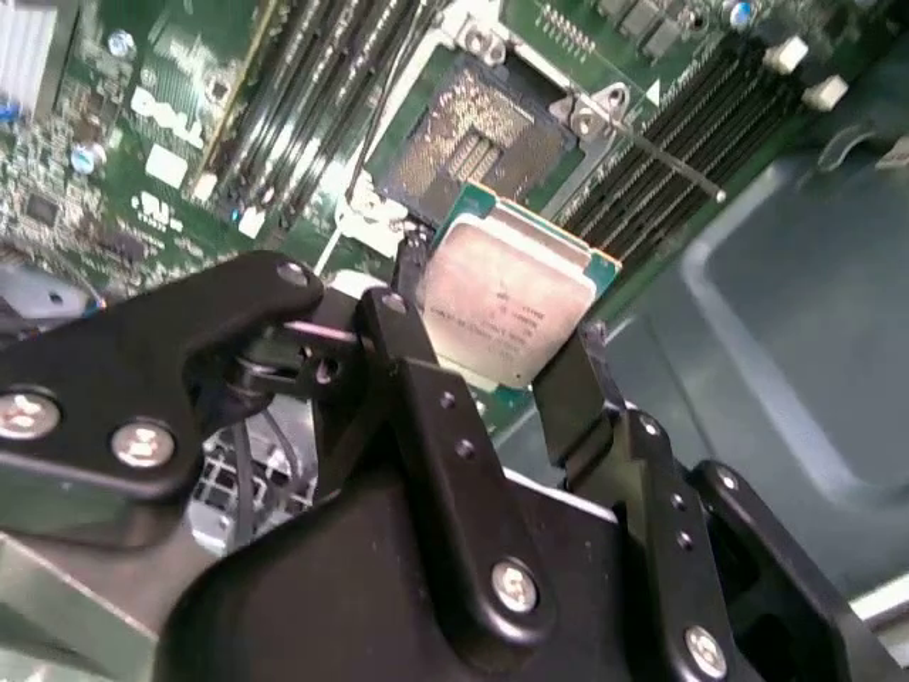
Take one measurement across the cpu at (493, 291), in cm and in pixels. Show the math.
Physical size ≈ 4.3 cm
Opposite edges: (431, 256), (569, 335)
Size in pixels = √((569 - 431)² + (335 - 256)²) = 159 px
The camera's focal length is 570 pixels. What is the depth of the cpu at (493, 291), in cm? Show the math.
Distance from the camera = focal length · physical size / size in pixels = 570 · 4.3 / 159 = 15.4 cm
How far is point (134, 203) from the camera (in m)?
0.22
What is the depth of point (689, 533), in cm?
9.1
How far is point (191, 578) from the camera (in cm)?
6.1
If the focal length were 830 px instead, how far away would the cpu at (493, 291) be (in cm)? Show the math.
Distance from the camera = focal length · physical size / size in pixels = 830 · 4.3 / 159 = 22.4 cm
